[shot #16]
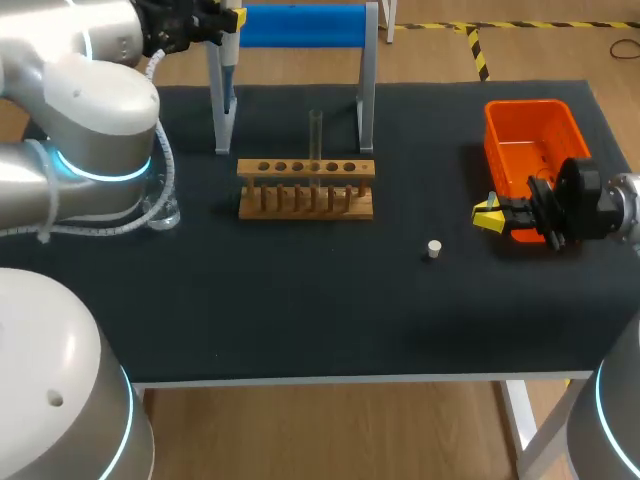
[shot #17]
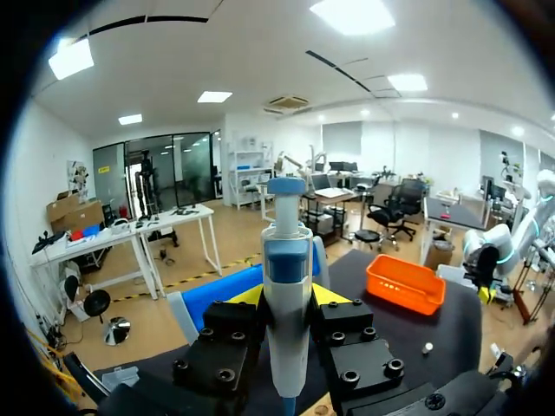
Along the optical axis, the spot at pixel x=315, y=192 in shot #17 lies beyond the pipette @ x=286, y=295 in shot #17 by 2.21 metres.
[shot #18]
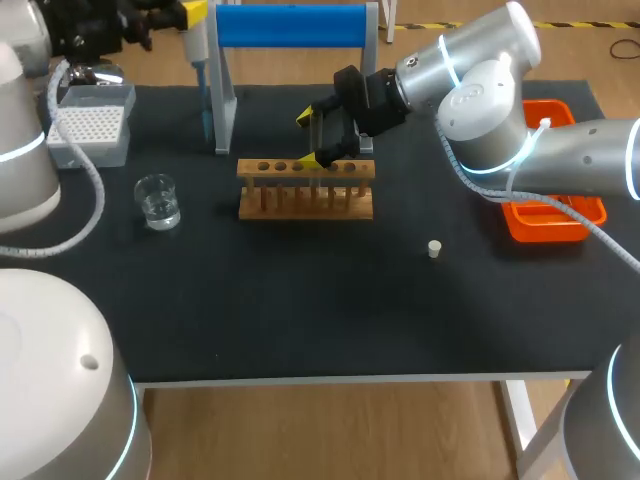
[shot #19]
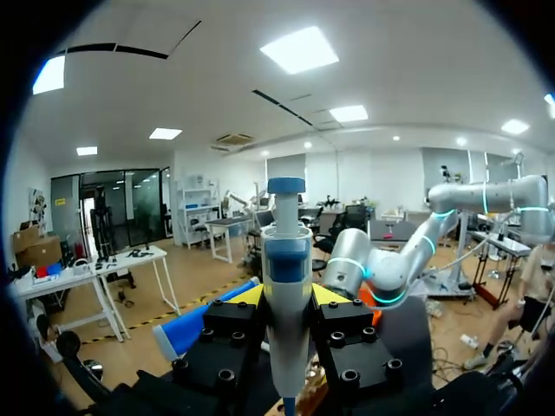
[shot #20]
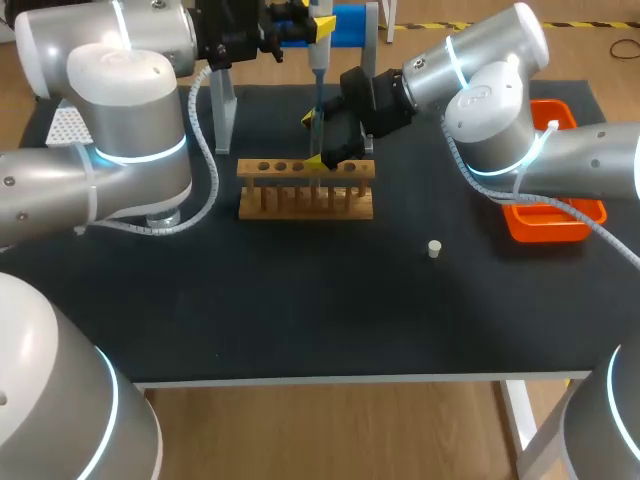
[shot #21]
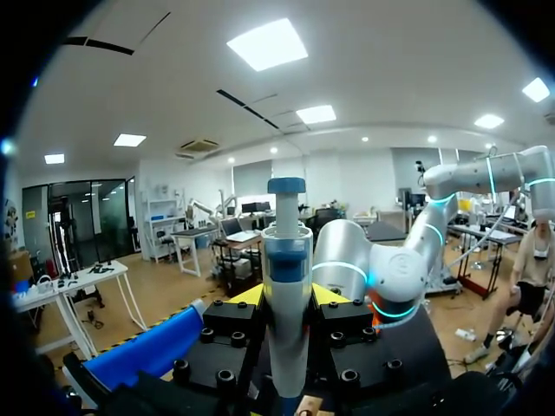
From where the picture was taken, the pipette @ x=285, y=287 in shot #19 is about 0.08 metres away.
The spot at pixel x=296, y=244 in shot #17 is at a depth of 0.09 metres.
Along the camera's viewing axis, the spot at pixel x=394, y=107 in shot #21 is 2.26 metres out.
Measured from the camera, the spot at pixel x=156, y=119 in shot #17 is 3.32 metres away.
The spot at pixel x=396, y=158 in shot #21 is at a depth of 4.41 metres.
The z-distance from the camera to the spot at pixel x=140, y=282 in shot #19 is 2.13 metres.
